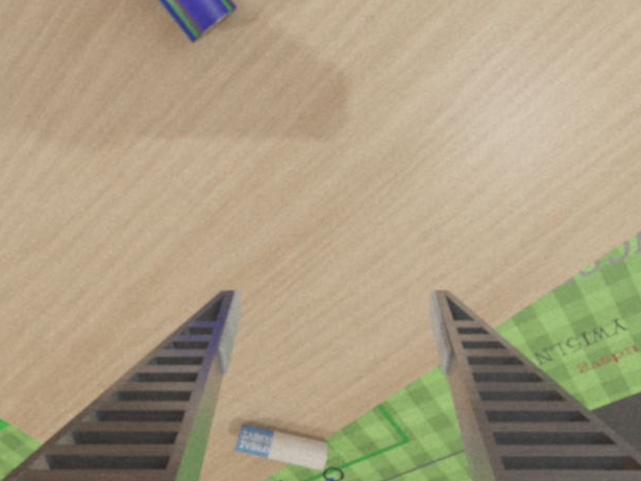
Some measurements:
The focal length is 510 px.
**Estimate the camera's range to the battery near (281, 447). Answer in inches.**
roughly 11.0 inches

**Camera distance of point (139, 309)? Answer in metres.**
roughly 0.255 metres

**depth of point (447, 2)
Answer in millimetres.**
roughly 182 millimetres

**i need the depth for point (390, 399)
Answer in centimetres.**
roughly 27.7 centimetres

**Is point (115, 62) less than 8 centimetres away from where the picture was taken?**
no

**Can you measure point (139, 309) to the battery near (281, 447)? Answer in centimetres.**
roughly 10.8 centimetres

